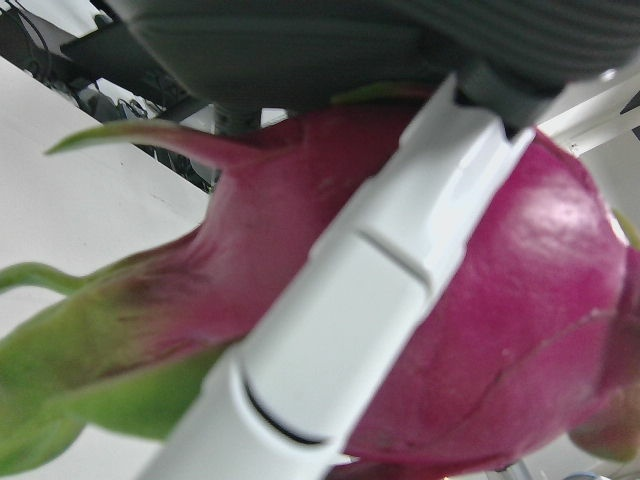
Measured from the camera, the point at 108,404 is 9.5 cm away.
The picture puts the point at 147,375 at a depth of 9.4 cm.
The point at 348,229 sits 7.2 cm from the camera.
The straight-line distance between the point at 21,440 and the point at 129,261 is 4.9 cm.
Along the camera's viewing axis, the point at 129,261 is 11.1 cm out.
